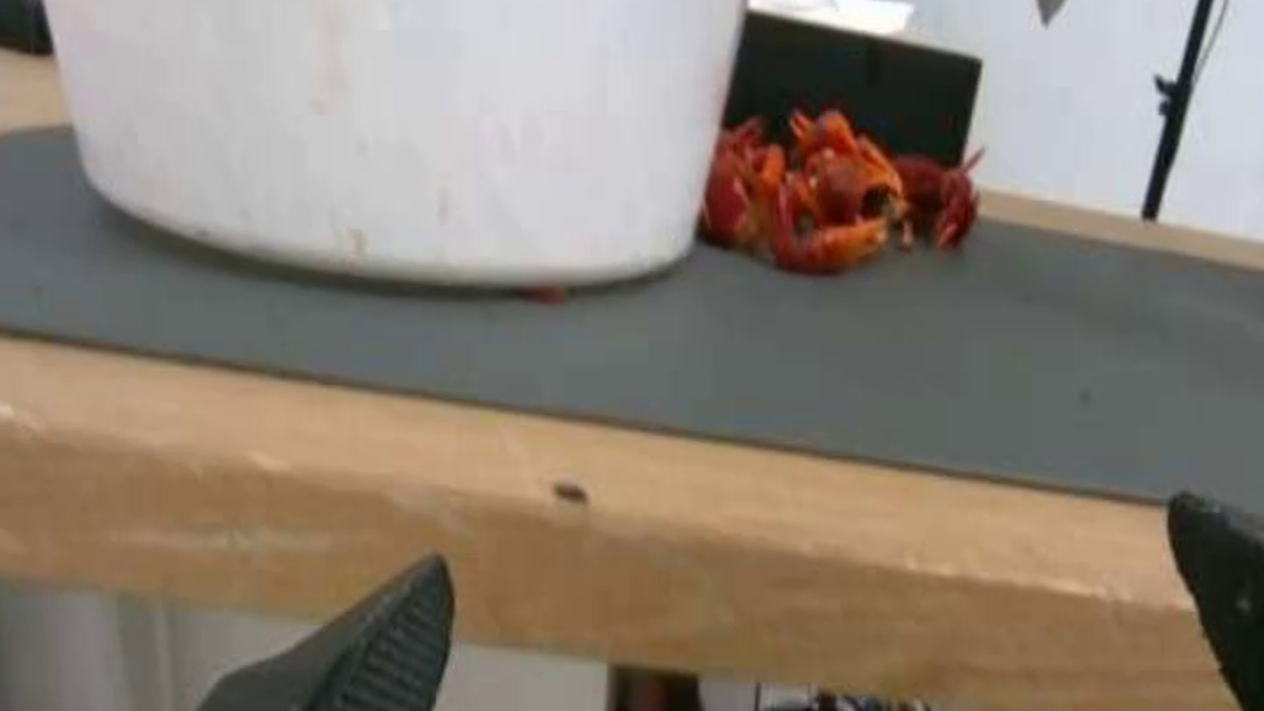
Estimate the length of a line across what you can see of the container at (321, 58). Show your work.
Real span ~ 17.3 cm
Edges: (61, 58), (733, 58)
Span in pixels = 733 - 61 = 672 px
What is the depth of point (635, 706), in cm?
123.5
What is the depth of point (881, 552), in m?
0.146
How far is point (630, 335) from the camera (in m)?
0.219
